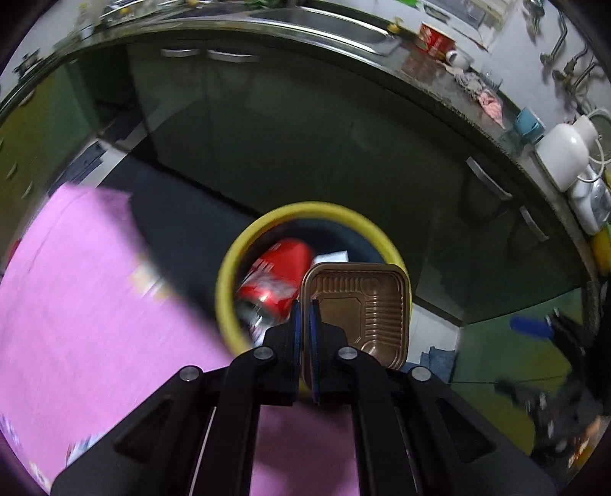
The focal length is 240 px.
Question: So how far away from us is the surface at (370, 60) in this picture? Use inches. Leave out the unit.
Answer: 11.8

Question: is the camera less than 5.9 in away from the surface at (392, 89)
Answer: no

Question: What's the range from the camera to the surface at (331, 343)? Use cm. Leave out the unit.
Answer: 9.1

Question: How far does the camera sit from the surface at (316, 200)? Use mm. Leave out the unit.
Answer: 718

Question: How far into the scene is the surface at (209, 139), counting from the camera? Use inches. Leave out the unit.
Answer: 26.5

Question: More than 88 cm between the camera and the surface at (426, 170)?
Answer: no

